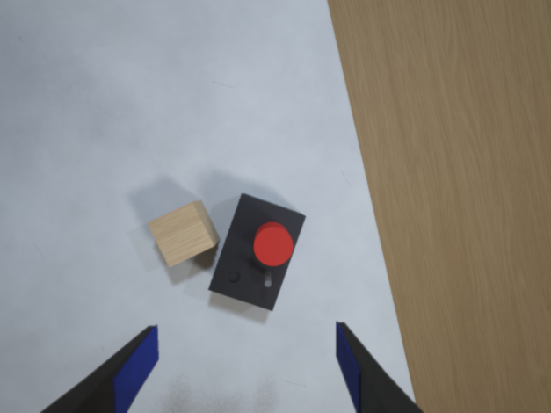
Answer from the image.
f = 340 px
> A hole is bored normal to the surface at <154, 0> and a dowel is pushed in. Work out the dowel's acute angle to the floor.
90 deg.
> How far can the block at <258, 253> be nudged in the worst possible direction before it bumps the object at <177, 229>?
0.6 cm.
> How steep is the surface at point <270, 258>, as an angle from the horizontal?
0 deg.
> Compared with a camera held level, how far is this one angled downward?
86 deg.
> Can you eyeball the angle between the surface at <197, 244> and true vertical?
90 deg.
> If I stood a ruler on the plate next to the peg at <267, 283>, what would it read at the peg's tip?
2.7 cm.
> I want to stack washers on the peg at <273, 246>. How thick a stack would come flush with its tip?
3.2 cm.
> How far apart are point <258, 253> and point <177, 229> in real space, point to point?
6.9 cm.
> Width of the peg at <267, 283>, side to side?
0.4 cm.
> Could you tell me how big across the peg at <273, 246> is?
2.6 cm.
